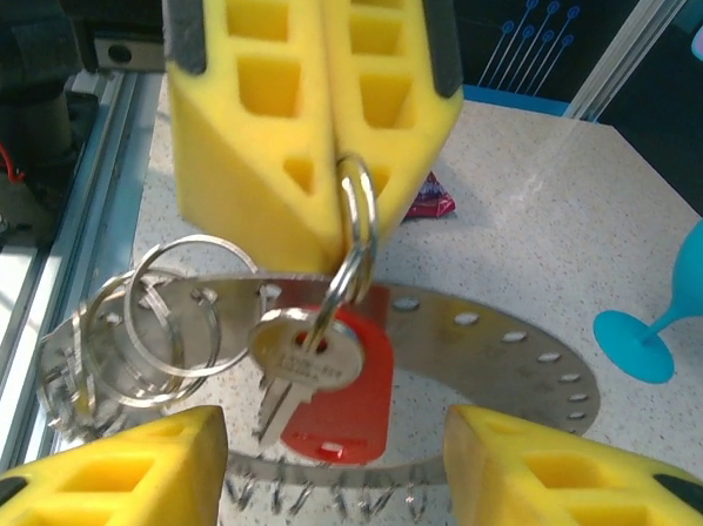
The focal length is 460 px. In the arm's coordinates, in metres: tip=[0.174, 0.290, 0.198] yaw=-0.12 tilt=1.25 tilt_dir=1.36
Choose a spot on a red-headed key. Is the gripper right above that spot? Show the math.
Red-headed key: at (303, 365)
Spot straight below the gripper: (335, 428)
Offset right in the picture ≈ -0.010 m
Offset up in the picture ≈ 0.002 m
Picture right, in the arm's axes = (cos(yaw), sin(yaw)) = (cos(-0.12), sin(-0.12)) = (0.993, -0.120)
Picture up, in the arm's axes = (-sin(yaw), cos(yaw)) = (0.120, 0.993)
Move = offset right × picture right + offset up × picture up = -0.010 × (0.993, -0.120) + 0.002 × (0.120, 0.993) = (-0.010, 0.003) m
Target = tip + move = (0.174, 0.290) + (-0.010, 0.003) = (0.164, 0.293) m
Length of the move = √((-0.010)² + 0.003²) = 0.010 m
Lined up (within 0.02 m)? 0.010 < 0.02, so yes
